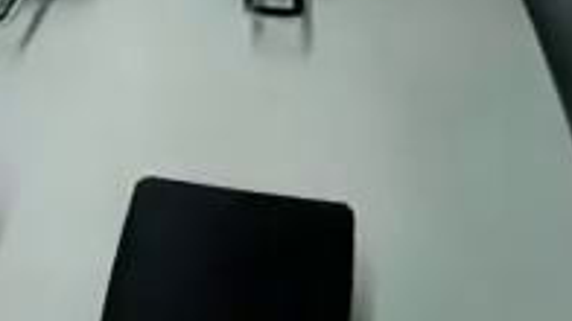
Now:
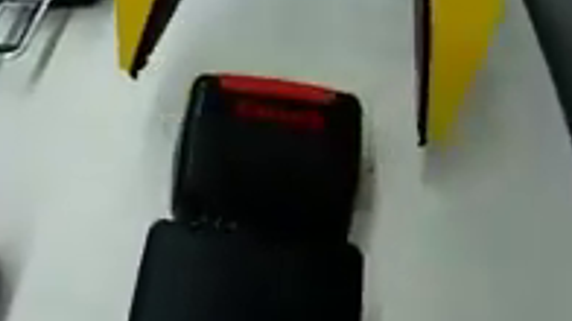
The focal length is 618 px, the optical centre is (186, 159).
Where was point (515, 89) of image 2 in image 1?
[506, 67]
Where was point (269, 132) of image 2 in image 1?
moved
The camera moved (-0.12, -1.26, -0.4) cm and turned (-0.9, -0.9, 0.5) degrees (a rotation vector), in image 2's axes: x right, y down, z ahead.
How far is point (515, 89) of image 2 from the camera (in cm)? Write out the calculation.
In image 1: (506, 67)
Lens distortion: too large to triangulate
Depth ≈ 21.6 cm
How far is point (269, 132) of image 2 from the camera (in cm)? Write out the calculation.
In image 1: it moved, so can't triangulate
Depth ≈ 16.4 cm
